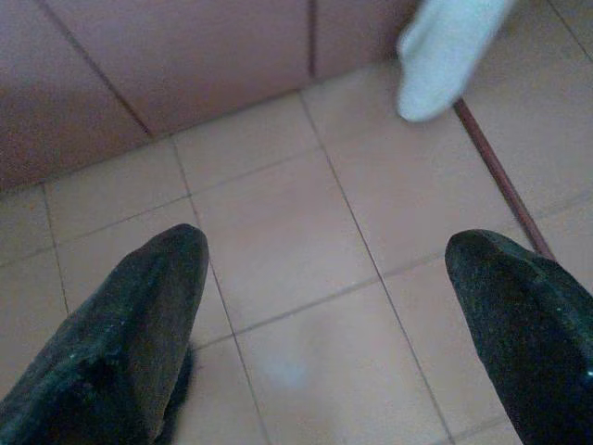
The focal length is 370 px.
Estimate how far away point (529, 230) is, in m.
0.700
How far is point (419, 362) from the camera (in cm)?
66.0
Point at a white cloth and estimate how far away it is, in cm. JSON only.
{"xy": [446, 55], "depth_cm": 63.5}
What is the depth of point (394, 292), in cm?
69.6
